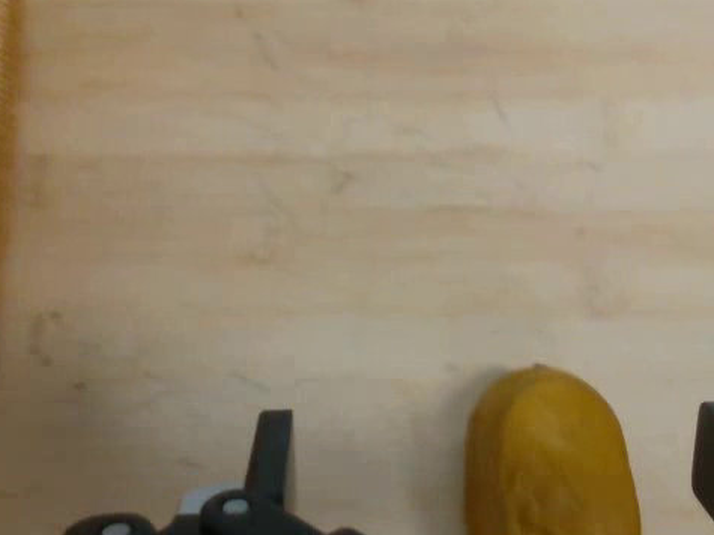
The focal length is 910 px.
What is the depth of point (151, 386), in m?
0.351
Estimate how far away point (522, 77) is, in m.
0.384
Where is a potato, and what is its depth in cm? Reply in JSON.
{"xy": [553, 475], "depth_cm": 28.3}
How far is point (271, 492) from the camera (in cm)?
14.5
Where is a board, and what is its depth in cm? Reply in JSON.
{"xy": [388, 194], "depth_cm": 37.0}
